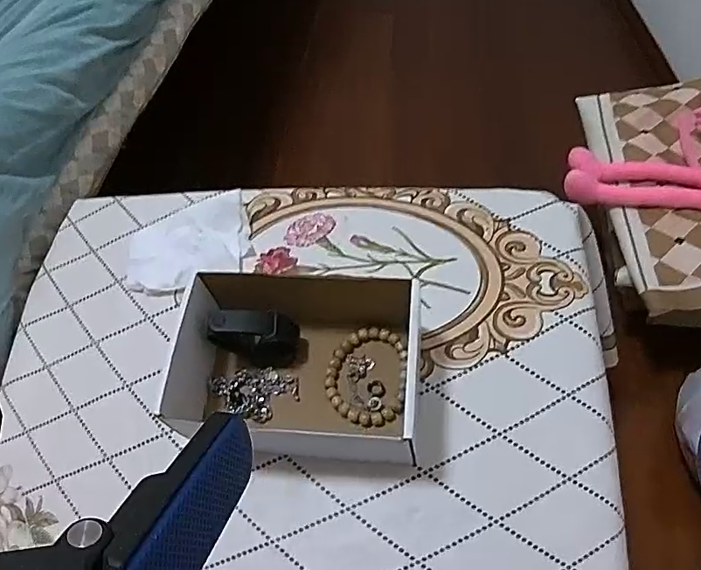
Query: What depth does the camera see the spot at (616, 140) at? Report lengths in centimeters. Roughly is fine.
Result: About 82cm.
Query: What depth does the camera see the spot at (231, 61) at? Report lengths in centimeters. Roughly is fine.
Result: About 148cm.
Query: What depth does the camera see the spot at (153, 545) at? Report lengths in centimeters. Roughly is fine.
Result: About 8cm.
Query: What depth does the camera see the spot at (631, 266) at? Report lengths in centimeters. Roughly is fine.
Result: About 71cm.
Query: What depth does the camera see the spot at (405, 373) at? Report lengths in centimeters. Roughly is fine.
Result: About 41cm.
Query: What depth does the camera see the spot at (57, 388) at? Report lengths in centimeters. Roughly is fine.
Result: About 46cm.
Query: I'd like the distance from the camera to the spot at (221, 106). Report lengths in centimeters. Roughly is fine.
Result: About 136cm.
